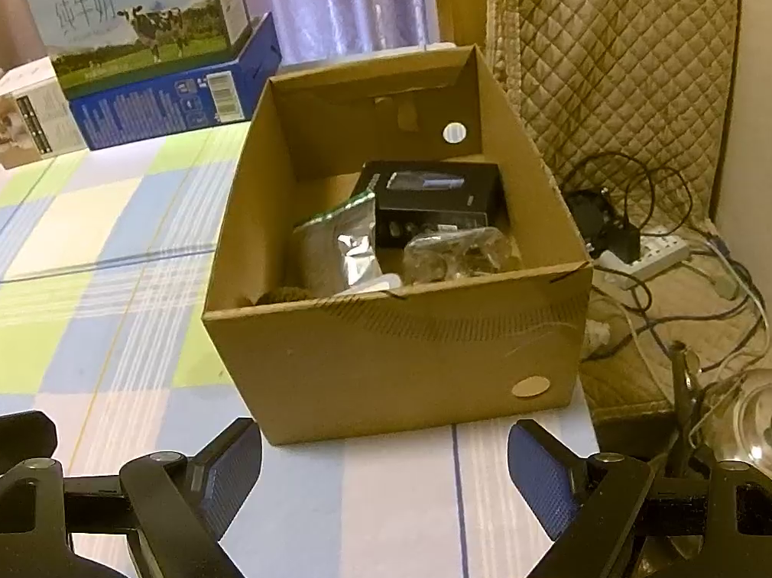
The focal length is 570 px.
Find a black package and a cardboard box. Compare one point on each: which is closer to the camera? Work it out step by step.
Black package: pixel (422, 197), depth ~ 47.7 cm
Cardboard box: pixel (494, 345), depth ~ 31.3 cm
Compare the depths: 31.3 < 47.7
Answer: cardboard box
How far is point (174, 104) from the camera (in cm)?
71.2
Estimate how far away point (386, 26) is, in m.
1.547
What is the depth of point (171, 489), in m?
0.082
